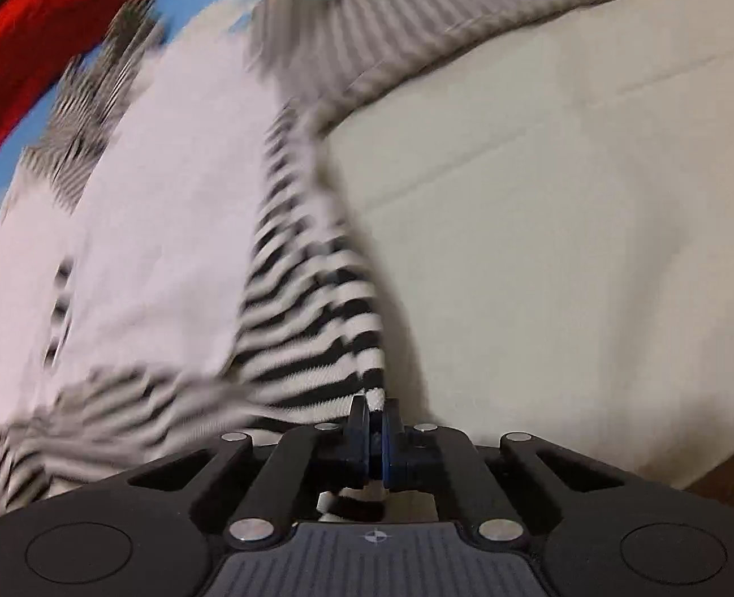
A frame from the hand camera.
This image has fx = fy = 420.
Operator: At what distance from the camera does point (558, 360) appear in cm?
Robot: From the viewpoint of this photo, point (558, 360) is 15.1 cm away.
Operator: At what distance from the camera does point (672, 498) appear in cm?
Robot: From the viewpoint of this photo, point (672, 498) is 5.3 cm away.
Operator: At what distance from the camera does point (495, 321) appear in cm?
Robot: From the viewpoint of this photo, point (495, 321) is 16.5 cm away.
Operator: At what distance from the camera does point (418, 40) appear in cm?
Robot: From the viewpoint of this photo, point (418, 40) is 25.5 cm away.
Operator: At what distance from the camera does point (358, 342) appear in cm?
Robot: From the viewpoint of this photo, point (358, 342) is 16.5 cm away.
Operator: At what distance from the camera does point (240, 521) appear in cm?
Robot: From the viewpoint of this photo, point (240, 521) is 5.8 cm away.
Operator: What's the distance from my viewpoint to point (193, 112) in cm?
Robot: From the viewpoint of this photo, point (193, 112) is 29.7 cm away.
